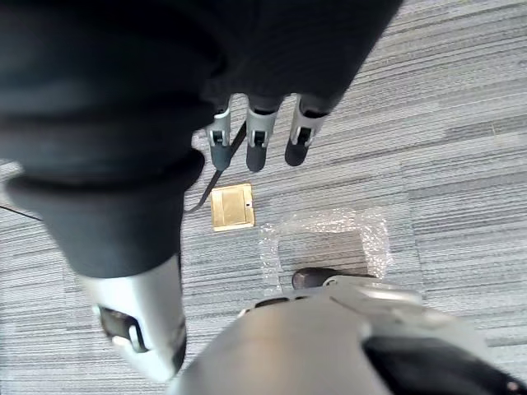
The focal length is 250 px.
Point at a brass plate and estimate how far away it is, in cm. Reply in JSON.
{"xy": [231, 202], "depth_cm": 63.5}
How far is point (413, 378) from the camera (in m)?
0.096
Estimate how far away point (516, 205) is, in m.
0.507
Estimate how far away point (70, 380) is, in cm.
71.5
